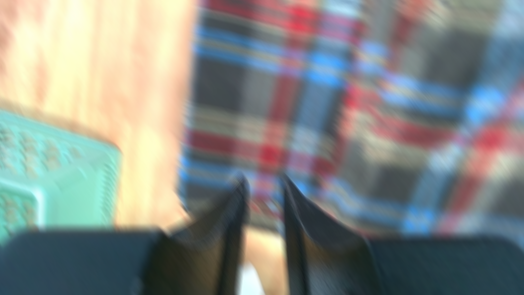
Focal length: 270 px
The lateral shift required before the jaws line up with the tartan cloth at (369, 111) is 0.088 m right.
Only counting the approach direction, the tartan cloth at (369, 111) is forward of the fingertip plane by 0.089 m.
